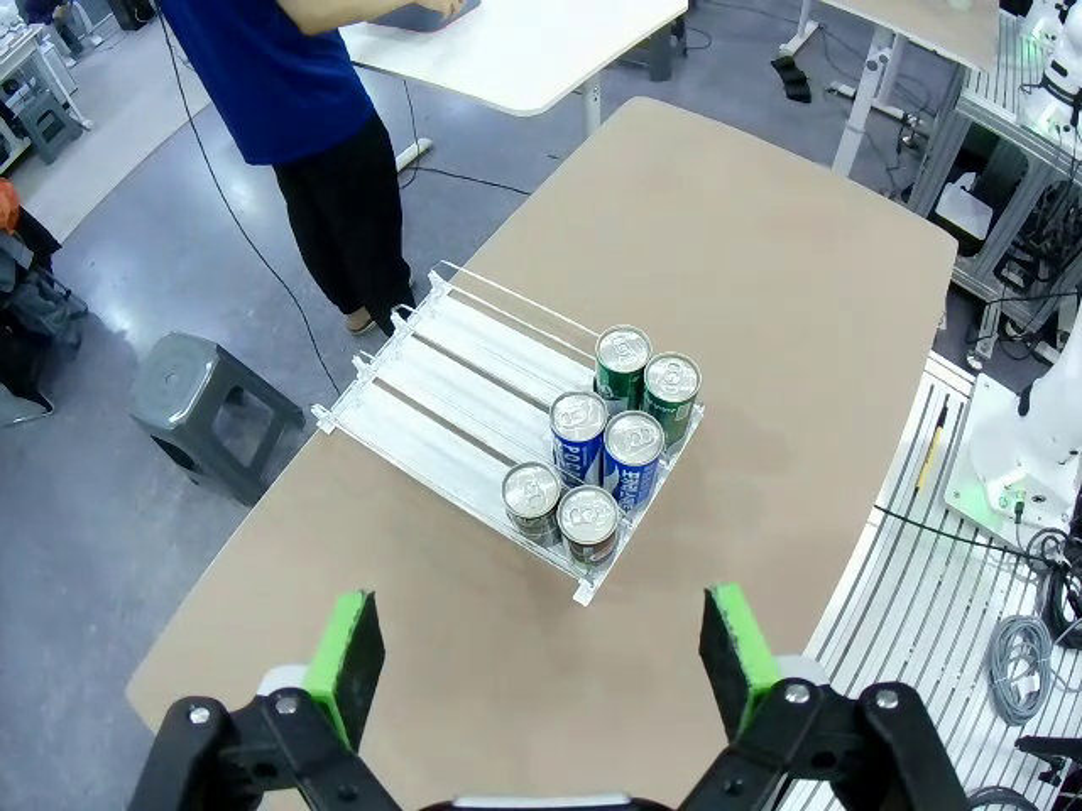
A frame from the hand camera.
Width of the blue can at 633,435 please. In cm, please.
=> The blue can at 633,435: about 4.4 centimeters.
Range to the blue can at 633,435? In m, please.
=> It's roughly 0.515 meters from the lens.
